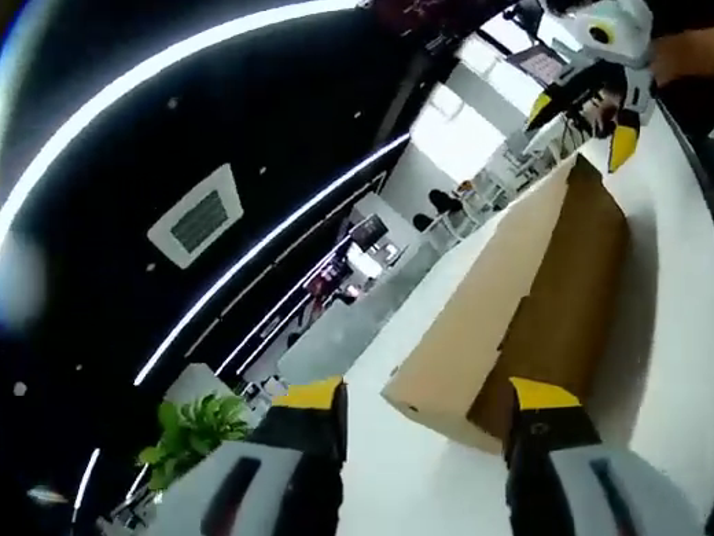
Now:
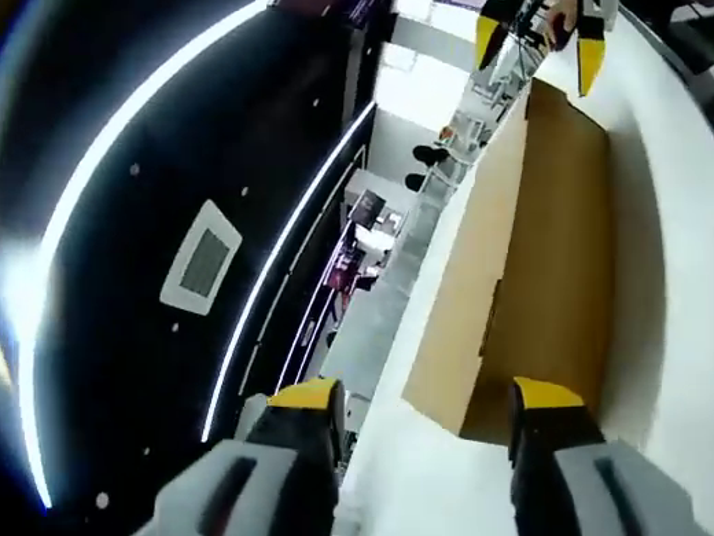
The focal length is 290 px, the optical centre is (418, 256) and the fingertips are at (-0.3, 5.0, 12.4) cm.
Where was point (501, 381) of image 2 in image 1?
[495, 387]
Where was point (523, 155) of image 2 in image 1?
[559, 212]
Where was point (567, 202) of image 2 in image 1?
[585, 263]
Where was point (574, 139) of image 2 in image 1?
[601, 214]
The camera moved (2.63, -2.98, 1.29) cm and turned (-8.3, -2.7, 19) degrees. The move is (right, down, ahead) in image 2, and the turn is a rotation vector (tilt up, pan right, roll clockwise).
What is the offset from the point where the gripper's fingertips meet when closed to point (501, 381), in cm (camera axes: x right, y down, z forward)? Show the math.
Match in image 1: (495, 387)
Lens distortion: significant, but it mostly cancels in the depth
With the camera's turn undone = (495, 387) rotated by (8.3, 2.7, -19) degrees = (537, 309)
Shift in y = 309 - 381 = -72 px
Pixels from centre = 309 - 256 = 53 px
Depth = (focal length · move down - pixels from centre · move ahead) / shift = (290 · (-2.98) - 53 · 1.29) / (-72) = (-864.2 - 68.37) / (-72) = -932.57 / (-72) = 13.0 cm
Right of the camera ≈ 4.0 cm
Down from the camera ≈ 6.1 cm
Offset = (right, down, depth) - fingertips = (4.0, 6.1, 13.0) - (-0.3, 5.0, 12.4) = (4.3, 1.1, 0.6) cm
Between the fingers? maybe
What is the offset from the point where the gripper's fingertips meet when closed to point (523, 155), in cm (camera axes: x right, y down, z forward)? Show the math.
Match in image 1: (559, 212)
Lens distortion: small
With the camera's turn undone = (559, 212) rotated by (8.3, 2.7, -19) degrees = (552, 117)
Shift in y = 117 - 155 = -38 px
Pixels from centre = 117 - 256 = -139 px
Depth = (focal length · move down - pixels from centre · move ahead) / shift = (290 · (-2.98) - (-139) · 1.29) / (-38) = (-864.2 - (-179.31)) / (-38) = -684.89 / (-38) = 18.0 cm
Right of the camera ≈ 7.1 cm
Down from the camera ≈ -6.8 cm
Offset = (right, down, depth) - fingertips = (7.1, -6.8, 18.0) - (-0.3, 5.0, 12.4) = (7.4, -11.8, 5.6) cm
Between the fingers? no
